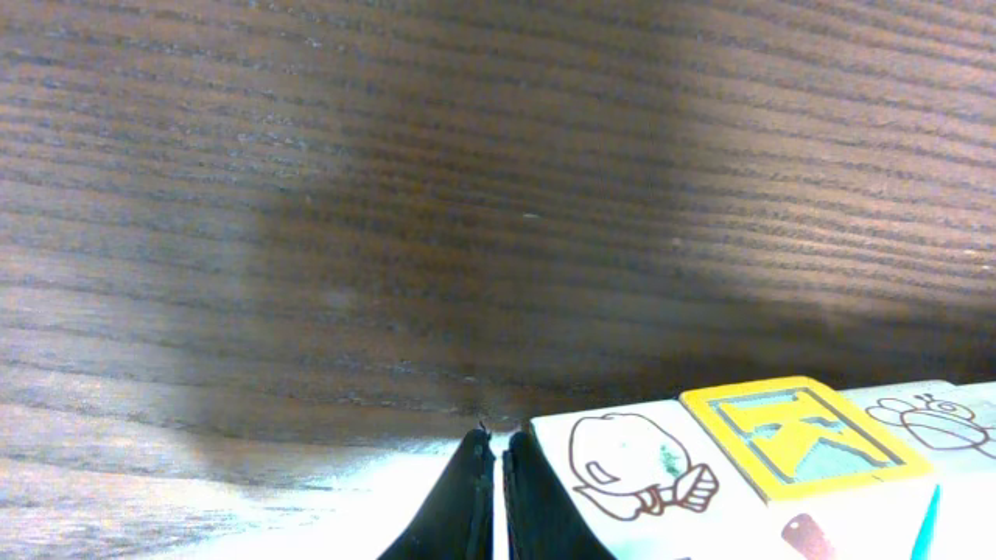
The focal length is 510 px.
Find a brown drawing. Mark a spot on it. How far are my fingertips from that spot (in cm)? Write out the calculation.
Where the fingertips would meet: pixel (494, 460), depth ≈ 9.5 cm
Brown drawing: pixel (638, 475), depth ≈ 8.3 cm
Ahead = object depth - fingertip depth = 8.3 - 9.5 = -1.2 cm
Right of the fingertips ≈ 2.4 cm
Down from the fingertips ≈ -0.2 cm
Straight-line distance = √(ahead² + right² + down²) = √((-1.2)² + 2.4² + (-0.2)²) = 2.7 cm
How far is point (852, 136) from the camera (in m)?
0.106
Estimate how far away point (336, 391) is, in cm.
9.8
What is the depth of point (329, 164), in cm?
9.0
